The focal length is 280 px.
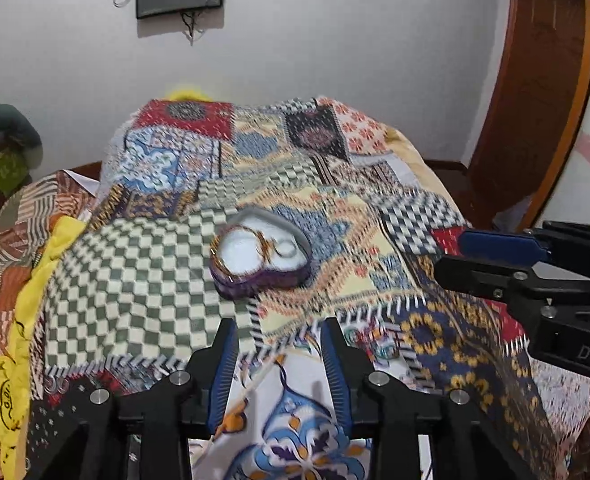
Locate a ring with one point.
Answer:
(286,248)

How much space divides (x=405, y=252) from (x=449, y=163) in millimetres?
2109

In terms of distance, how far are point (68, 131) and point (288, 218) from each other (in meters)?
1.50

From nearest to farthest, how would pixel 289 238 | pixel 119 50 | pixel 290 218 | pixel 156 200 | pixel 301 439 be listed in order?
1. pixel 301 439
2. pixel 289 238
3. pixel 290 218
4. pixel 156 200
5. pixel 119 50

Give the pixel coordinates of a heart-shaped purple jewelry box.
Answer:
(259, 261)

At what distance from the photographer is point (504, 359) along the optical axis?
207 millimetres

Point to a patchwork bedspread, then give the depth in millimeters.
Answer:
(136, 282), 247 millimeters

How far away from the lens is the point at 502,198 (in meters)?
1.53

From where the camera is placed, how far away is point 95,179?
73.0 centimetres

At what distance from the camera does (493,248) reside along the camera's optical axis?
13.1 cm

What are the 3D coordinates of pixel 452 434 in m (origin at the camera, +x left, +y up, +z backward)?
(-0.041, -0.048, -0.048)

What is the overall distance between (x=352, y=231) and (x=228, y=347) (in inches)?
9.31

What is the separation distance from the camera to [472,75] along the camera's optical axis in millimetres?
1421

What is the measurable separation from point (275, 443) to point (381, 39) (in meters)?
1.72

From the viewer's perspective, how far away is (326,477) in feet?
0.38

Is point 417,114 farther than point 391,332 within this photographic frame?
Yes

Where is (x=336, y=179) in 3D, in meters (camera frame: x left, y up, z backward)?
(-0.074, 0.108, -0.476)

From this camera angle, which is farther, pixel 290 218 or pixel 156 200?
pixel 156 200

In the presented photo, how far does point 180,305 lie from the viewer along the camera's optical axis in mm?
246

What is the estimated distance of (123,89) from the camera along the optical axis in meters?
1.03
